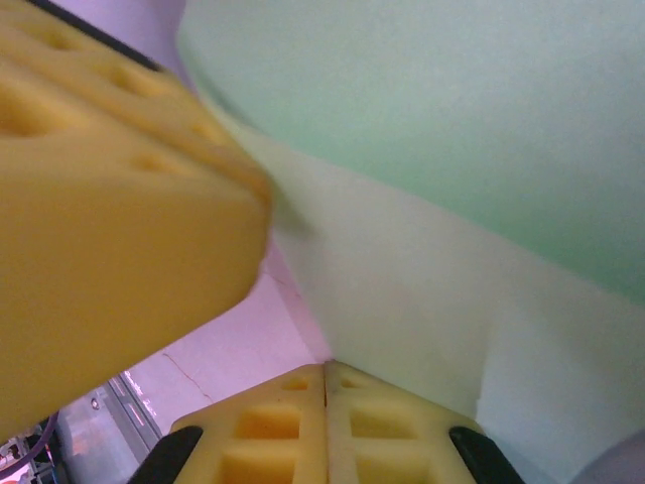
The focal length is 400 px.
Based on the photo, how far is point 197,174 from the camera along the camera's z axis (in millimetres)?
47

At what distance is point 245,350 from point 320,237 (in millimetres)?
55

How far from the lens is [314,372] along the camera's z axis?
0.277ft

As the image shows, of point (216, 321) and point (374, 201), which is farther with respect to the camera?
point (216, 321)

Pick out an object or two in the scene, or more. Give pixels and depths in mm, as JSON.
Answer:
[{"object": "sheet", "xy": [433, 292], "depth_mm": 68}]

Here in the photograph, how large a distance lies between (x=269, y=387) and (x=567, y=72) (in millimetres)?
70

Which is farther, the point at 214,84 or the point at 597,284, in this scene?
the point at 214,84

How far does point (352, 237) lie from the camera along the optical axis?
0.078m

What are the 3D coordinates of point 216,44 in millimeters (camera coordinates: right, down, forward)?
(-25, -47, 94)

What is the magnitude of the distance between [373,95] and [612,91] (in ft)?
0.111

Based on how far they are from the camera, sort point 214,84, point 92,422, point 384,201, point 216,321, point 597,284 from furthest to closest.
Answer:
point 92,422, point 216,321, point 214,84, point 384,201, point 597,284

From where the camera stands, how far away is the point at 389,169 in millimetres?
68

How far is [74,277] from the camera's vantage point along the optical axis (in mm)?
35

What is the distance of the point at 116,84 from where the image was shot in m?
0.062

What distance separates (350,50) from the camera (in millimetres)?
68

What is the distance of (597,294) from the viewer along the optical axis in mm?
50

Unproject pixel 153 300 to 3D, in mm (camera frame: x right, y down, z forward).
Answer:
(-18, 6, 42)

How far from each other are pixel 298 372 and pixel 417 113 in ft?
0.186
